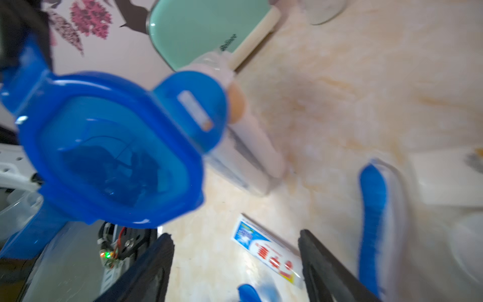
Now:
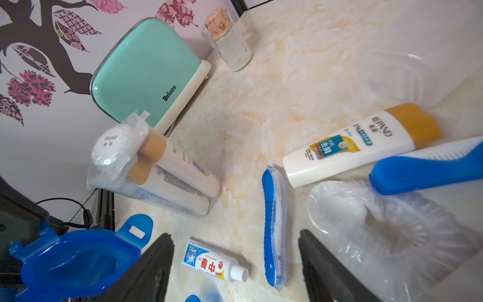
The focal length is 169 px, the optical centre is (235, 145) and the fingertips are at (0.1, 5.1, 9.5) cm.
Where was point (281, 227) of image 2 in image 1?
[393, 253]
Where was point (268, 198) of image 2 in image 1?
[372, 206]
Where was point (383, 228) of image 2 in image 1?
out of view
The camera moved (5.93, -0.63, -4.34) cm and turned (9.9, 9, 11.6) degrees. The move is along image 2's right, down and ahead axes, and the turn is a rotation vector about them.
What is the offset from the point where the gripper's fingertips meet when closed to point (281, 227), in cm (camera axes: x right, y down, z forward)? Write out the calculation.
Same point in image 1: (393, 253)
Lens distortion: small
Without the rotation = (393, 253) rotated by (-9.9, -9, -11.6) degrees = (382, 248)
Disparity in x = 382 - 281 = 101 px
Pixels from centre = 382 - 235 = 147 px
Depth = (focal length · move right - pixels from centre · move ahead) / disparity = (169 · 5.93 - 147 · (-4.34)) / 101 = (1002.17 - (-637.98)) / 101 = 1640.15 / 101 = 16.2 cm
Right of the camera ≈ 4.5 cm
Down from the camera ≈ 7.3 cm
Offset = (right, down, depth) - fingertips = (4.5, 7.3, 16.2) - (0.1, 5.1, 9.5) = (4.4, 2.2, 6.7) cm
Between the fingers? no
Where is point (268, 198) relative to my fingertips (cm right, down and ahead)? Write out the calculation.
Same point in image 1: (372, 206)
Lens distortion: small
Without the rotation = (372, 206) rotated by (-9.9, -9, -11.6) degrees = (351, 206)
Disparity in x = 351 - 268 = 83 px
Pixels from centre = 351 - 235 = 116 px
Depth = (focal length · move right - pixels from centre · move ahead) / disparity = (169 · 5.93 - 116 · (-4.34)) / 83 = (1002.17 - (-503.44)) / 83 = 1505.61 / 83 = 18.1 cm
Right of the camera ≈ 3.6 cm
Down from the camera ≈ 5.4 cm
Offset = (right, down, depth) - fingertips = (3.6, 5.4, 18.1) - (0.1, 5.1, 9.5) = (3.5, 0.3, 8.6) cm
Between the fingers? no
